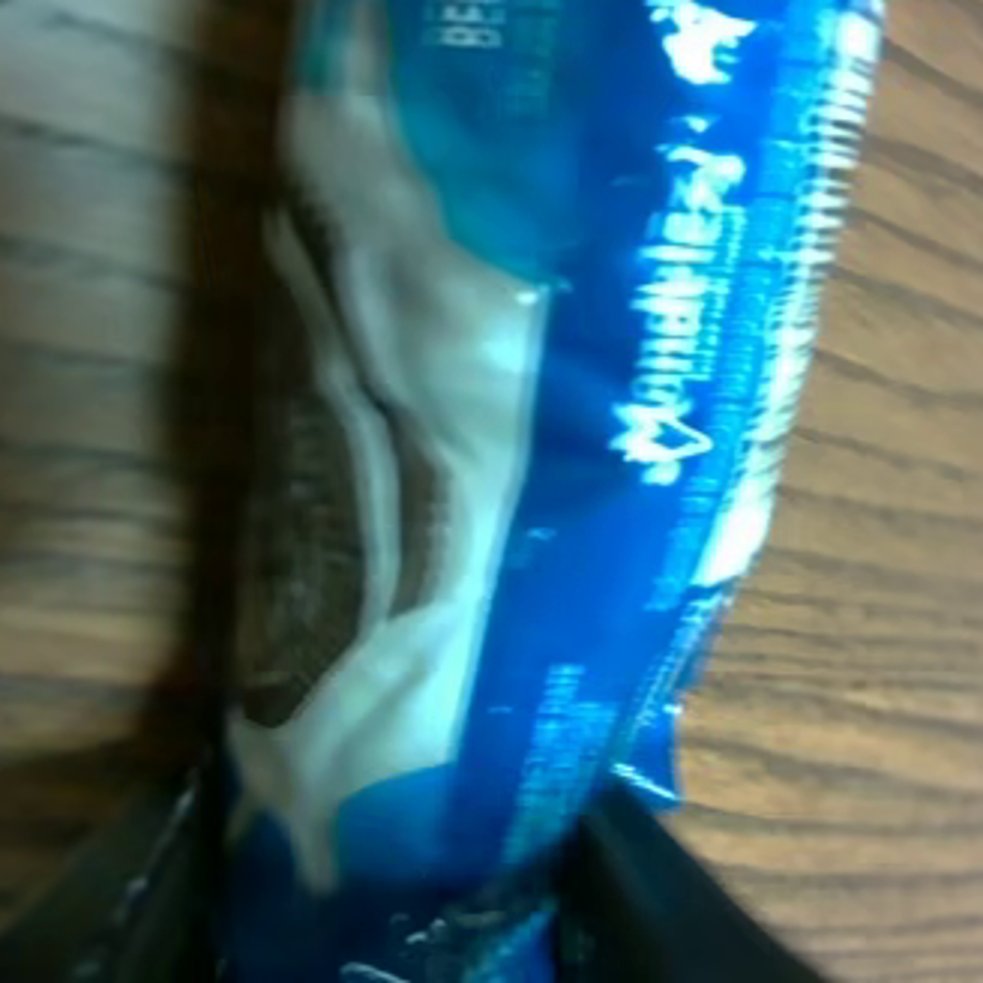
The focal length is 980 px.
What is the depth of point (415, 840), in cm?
7.1
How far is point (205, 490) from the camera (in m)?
0.091
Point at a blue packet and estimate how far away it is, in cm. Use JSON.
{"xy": [582, 67], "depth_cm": 5.9}
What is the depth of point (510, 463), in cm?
6.4
